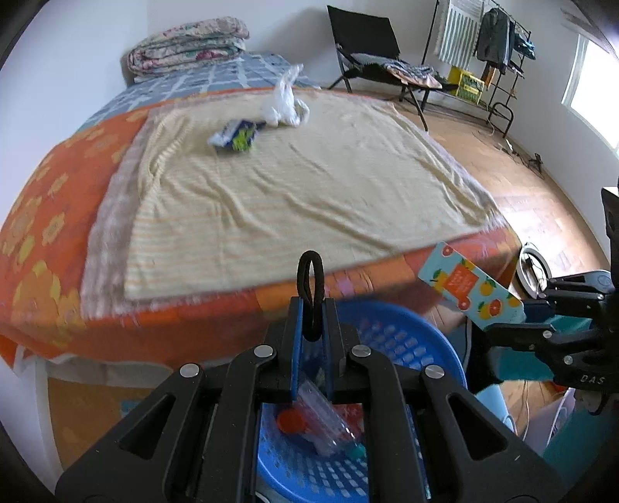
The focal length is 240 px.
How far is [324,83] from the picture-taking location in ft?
5.51

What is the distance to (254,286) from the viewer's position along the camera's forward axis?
20.6 cm

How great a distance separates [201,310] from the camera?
0.19 metres

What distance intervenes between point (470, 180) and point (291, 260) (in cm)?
39.7

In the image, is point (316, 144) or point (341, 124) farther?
point (341, 124)

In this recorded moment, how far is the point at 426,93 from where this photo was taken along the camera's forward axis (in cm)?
143.6

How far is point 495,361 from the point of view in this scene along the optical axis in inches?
14.08

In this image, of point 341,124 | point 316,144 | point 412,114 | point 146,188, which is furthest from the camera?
point 412,114

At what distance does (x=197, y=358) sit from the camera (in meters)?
0.25

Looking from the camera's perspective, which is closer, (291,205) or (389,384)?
(389,384)

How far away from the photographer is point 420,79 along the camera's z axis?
0.90 metres

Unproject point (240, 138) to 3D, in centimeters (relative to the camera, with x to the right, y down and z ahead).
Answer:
(-10.5, -15.9, 32.4)

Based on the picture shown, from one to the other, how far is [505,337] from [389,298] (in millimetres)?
156

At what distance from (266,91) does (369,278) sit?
0.53 meters

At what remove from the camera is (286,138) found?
0.36m

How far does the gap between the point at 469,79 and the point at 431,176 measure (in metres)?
2.08

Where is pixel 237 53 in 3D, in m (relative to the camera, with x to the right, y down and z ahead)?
(-0.431, -1.128, 1.031)

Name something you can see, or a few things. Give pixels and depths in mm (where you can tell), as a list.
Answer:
- crumpled white plastic bag (284, 105): 327 mm
- bed (271, 201): 265 mm
- black hair tie (310, 283)
- flat blue-and-green wrapper (236, 136): 325 mm
